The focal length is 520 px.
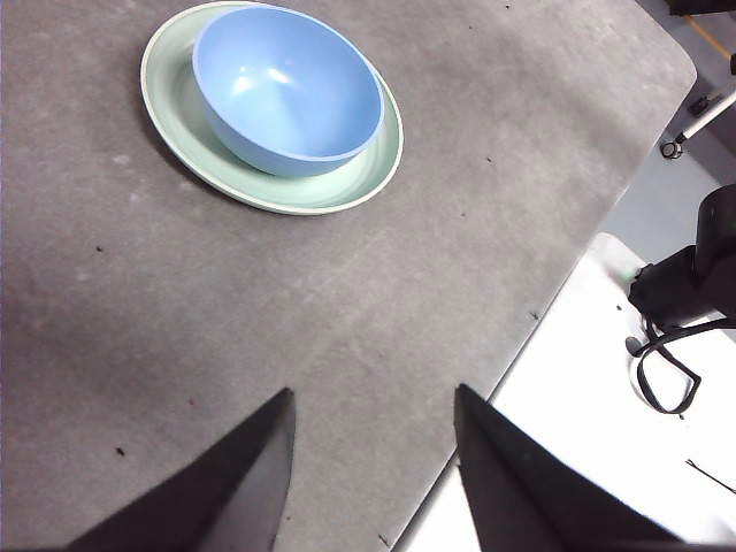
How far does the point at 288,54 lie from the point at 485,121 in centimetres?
21.4

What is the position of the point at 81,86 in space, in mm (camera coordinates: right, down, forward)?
(-205, -132, 364)

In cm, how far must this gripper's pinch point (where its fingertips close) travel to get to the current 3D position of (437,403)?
25.5

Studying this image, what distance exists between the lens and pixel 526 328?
0.430 m

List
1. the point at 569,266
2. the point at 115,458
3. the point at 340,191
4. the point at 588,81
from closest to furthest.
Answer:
the point at 115,458 → the point at 340,191 → the point at 569,266 → the point at 588,81

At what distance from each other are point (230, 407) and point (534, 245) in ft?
0.995

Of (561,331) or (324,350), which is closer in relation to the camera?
(324,350)

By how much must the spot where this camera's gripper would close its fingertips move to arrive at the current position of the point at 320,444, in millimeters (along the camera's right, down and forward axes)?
(-36, 74, 200)

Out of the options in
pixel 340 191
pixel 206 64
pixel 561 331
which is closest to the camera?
pixel 206 64

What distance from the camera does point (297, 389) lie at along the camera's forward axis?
33.2 cm

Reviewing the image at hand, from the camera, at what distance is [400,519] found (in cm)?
32.3

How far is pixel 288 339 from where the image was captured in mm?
344

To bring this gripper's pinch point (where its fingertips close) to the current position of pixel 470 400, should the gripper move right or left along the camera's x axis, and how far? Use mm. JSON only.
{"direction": "right", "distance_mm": 19}

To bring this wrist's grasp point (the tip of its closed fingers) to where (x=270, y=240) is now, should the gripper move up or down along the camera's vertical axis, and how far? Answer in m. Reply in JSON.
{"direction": "up", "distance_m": 0.055}

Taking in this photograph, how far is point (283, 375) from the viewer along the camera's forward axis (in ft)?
1.091

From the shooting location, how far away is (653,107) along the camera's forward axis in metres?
0.678

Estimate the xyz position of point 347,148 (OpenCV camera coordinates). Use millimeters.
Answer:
(-22, -96, 393)

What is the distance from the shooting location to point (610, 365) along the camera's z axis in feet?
1.473

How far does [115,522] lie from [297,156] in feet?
0.958

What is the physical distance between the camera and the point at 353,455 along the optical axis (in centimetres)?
32.8

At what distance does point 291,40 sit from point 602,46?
0.479 m

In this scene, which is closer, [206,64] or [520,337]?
[206,64]

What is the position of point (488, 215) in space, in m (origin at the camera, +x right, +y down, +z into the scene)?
(0.100, -0.055, 0.470)

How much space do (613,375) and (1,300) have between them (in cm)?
44.2

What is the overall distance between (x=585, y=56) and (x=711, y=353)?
390mm

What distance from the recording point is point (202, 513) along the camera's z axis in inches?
2.91

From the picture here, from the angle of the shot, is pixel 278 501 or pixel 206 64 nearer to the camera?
pixel 278 501
